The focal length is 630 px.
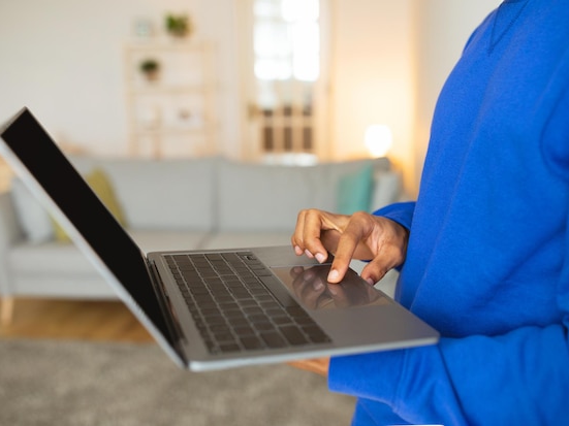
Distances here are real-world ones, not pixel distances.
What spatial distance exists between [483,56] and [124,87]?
18.4ft

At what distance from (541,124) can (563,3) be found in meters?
0.12

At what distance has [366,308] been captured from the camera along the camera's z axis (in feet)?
2.05

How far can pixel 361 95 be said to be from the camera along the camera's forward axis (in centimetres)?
582

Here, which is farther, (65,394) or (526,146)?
(65,394)

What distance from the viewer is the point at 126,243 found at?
0.79 m

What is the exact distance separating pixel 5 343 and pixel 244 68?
364 cm

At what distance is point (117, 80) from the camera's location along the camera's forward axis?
19.5ft

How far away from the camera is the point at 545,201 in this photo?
55 centimetres

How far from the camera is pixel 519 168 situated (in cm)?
56

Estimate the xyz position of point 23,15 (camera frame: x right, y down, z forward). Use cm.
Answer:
(-239, -181, 578)

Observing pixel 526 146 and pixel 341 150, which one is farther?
pixel 341 150

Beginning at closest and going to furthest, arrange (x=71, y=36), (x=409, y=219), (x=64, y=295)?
(x=409, y=219), (x=64, y=295), (x=71, y=36)

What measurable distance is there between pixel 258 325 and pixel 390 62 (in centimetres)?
546

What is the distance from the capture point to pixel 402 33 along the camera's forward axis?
18.7 feet

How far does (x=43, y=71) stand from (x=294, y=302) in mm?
5846

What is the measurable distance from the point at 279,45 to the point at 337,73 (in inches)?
24.3

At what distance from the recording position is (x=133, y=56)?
593 cm

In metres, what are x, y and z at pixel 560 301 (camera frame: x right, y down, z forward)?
(0.23, 0.08, 0.52)

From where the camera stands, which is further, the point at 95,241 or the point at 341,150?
the point at 341,150

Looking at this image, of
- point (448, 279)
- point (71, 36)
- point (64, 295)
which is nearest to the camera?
point (448, 279)

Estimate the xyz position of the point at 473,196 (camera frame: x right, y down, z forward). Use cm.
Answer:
(18, -2, 61)

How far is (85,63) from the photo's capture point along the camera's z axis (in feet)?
19.3
